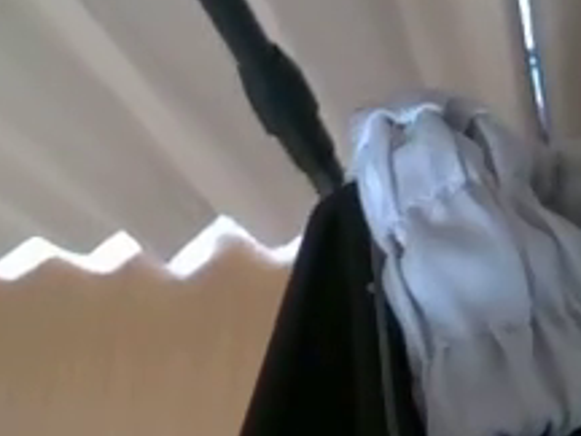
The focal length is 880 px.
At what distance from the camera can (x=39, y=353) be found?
1400 mm

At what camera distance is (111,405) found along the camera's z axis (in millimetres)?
1316

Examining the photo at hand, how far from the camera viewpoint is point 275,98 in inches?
18.14

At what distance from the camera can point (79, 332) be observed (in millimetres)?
1388
